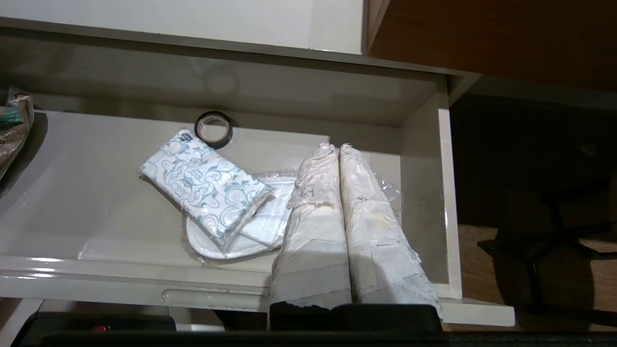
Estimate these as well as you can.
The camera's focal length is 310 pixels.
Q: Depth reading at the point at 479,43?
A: Approximately 0.326 m.
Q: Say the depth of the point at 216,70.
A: Estimated at 0.428 m.
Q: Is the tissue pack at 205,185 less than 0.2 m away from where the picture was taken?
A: no
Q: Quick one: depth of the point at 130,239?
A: About 0.483 m.
